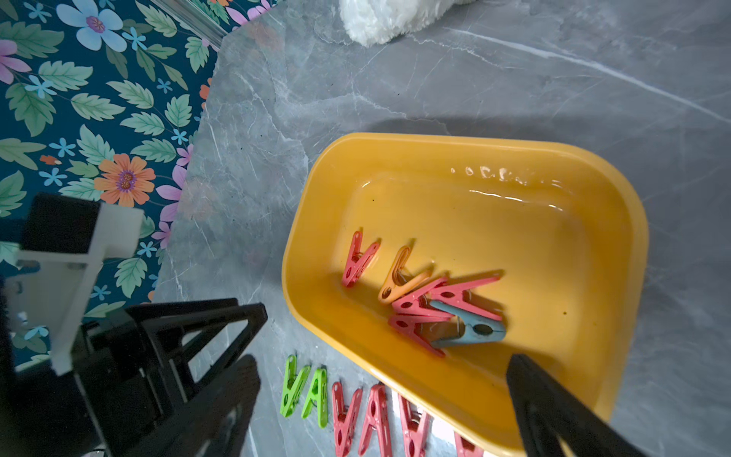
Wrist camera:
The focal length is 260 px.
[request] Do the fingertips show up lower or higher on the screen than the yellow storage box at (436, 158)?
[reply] lower
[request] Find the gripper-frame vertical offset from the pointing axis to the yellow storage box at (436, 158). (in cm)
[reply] 3.9 up
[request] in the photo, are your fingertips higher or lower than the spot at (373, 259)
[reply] lower
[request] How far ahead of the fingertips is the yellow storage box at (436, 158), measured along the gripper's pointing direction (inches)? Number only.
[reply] 5.8
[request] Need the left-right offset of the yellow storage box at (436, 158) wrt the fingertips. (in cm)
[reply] 4.9 right
